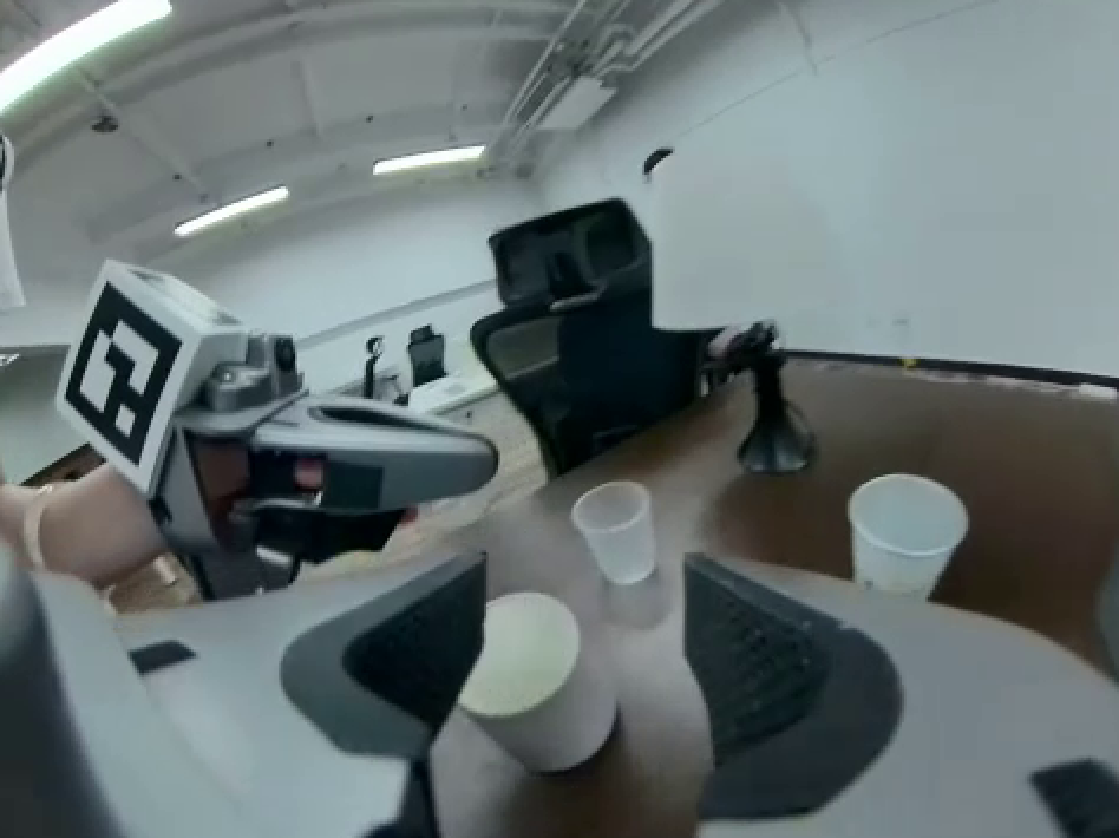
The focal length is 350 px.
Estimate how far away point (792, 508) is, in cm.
32.0
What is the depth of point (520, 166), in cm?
490.8
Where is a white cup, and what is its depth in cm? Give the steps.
Position in the image: (612, 518)
Opposite edges: (609, 485), (618, 584)
Span in pixels = sqrt((618 - 609)^2 + (584 - 485)^2) = 99 px
Actual span: about 9.3 cm
Distance from the camera = focal length * actual span / span in pixels = 350 * 9.3 / 99 = 32.9 cm
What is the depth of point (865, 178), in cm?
168.3
